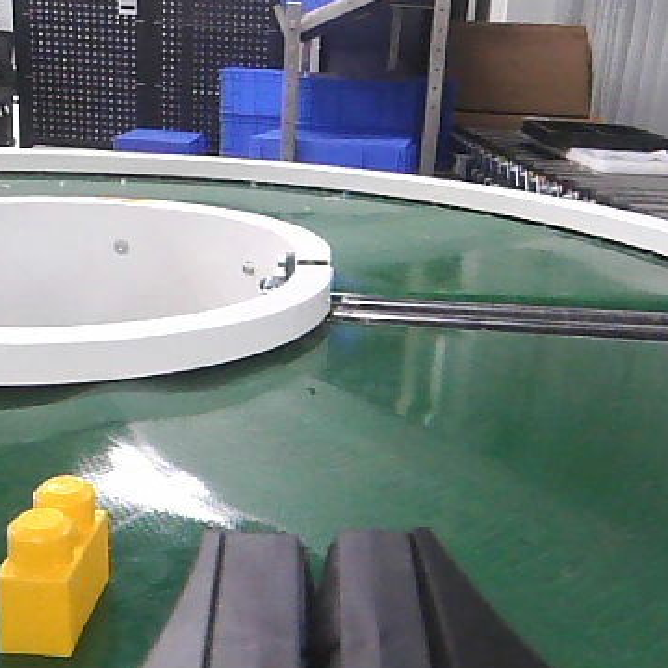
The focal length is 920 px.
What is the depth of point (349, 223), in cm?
136.5
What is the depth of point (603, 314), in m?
0.946
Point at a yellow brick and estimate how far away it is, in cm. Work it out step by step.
Position in the image: (52, 568)
Edge pixels: (47, 656), (58, 477)
Size in the image = √((58 − 47)² + (656 − 477)²) = 179 px
True size ≈ 7.9 cm
Distance = focal length × true size / size in the image = 920 × 7.9 / 179 = 40.6 cm
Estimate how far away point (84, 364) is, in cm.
67.7
